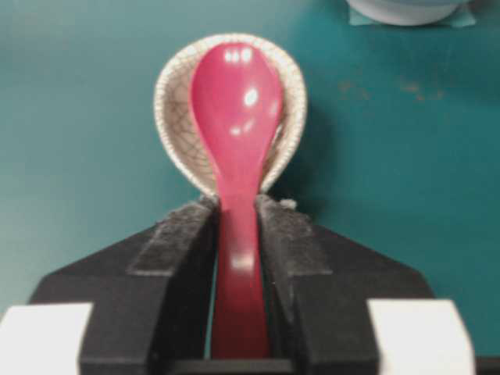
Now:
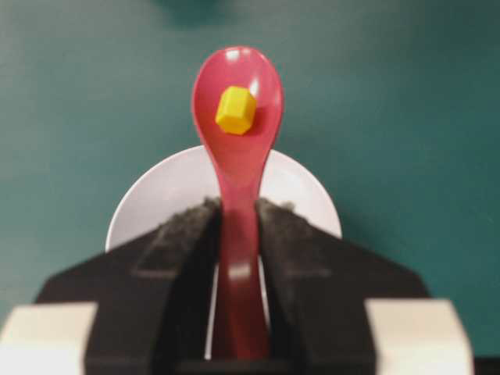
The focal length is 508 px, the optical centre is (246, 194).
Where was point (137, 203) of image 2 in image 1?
out of view
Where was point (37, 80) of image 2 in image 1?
out of view
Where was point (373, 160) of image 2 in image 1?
out of view
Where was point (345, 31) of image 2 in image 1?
out of view
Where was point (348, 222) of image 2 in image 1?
out of view
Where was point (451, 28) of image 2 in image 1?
out of view
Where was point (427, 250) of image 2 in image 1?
out of view
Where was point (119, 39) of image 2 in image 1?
out of view
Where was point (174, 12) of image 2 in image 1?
out of view
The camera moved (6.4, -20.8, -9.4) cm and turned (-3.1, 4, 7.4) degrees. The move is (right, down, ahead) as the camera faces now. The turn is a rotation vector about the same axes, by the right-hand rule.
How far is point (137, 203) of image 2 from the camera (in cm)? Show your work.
In image 1: out of view, so can't triangulate
Estimated depth ≈ 35.9 cm
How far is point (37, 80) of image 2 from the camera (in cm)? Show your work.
In image 1: out of view, so can't triangulate
Estimated depth ≈ 51.4 cm
